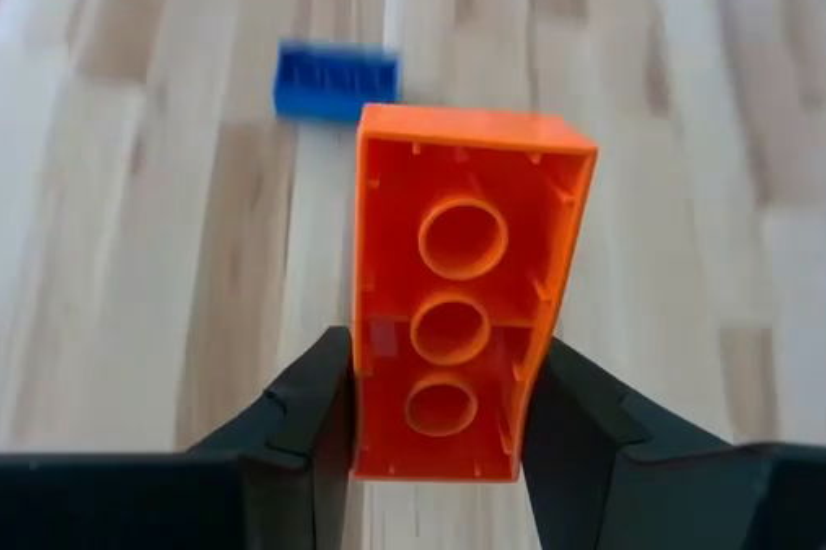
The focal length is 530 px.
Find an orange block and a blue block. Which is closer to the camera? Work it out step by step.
Orange block: at (473, 176), depth: about 7.7 cm
Blue block: at (333, 77), depth: about 28.0 cm
Depths: 7.7 < 28.0
Answer: orange block
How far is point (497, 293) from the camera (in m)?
0.085
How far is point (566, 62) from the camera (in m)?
0.321
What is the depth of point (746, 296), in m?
0.281
